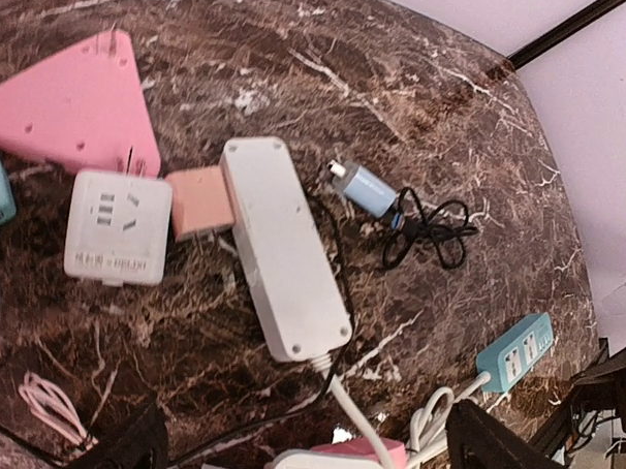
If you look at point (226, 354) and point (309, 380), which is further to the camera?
point (309, 380)

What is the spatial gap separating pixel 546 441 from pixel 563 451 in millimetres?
92

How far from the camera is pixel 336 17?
0.40 meters

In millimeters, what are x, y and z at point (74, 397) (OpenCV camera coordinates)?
(-152, 104, 175)

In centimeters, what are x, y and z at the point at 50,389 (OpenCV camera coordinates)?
(-15.4, 9.1, 15.4)

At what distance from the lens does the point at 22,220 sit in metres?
0.18

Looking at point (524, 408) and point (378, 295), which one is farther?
point (524, 408)

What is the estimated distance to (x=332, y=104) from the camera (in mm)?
347

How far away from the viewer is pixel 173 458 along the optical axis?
0.19 meters

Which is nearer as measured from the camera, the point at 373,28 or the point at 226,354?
the point at 226,354

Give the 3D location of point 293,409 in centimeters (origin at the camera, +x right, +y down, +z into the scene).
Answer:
(-1.4, 13.2, 24.5)

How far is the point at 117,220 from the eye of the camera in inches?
6.52

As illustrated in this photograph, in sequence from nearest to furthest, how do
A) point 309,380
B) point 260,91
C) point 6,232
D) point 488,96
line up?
1. point 6,232
2. point 309,380
3. point 260,91
4. point 488,96

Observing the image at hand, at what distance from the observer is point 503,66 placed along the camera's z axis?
2.165ft

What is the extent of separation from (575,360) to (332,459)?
594 millimetres

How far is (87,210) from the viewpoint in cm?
15.8

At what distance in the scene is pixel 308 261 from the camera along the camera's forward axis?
235mm

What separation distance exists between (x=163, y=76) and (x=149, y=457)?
28.4cm

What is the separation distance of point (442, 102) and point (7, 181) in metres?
0.50

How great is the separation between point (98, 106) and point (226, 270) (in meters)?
0.15

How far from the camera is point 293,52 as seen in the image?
343 millimetres

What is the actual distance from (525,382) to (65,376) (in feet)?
1.69

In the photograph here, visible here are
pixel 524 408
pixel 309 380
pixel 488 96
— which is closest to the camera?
pixel 309 380
